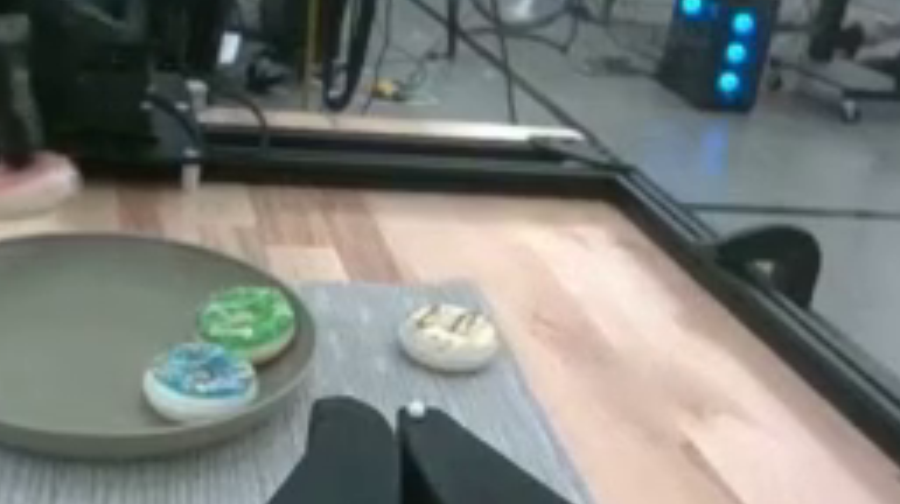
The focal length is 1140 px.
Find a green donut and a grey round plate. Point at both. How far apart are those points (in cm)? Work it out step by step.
Green donut: at (246, 320), depth ~ 54.4 cm
Grey round plate: at (36, 320), depth ~ 55.5 cm
Difference across the image ~ 10.3 cm
Depth difference = 55.5 - 54.4 = 1.1 cm
Distance = sqrt(difference across the image**2 + depth difference**2) = sqrt(10.3**2 + 1.1**2) = 10.4 cm
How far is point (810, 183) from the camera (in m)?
3.904
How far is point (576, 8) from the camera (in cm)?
456.3
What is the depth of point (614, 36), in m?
4.580
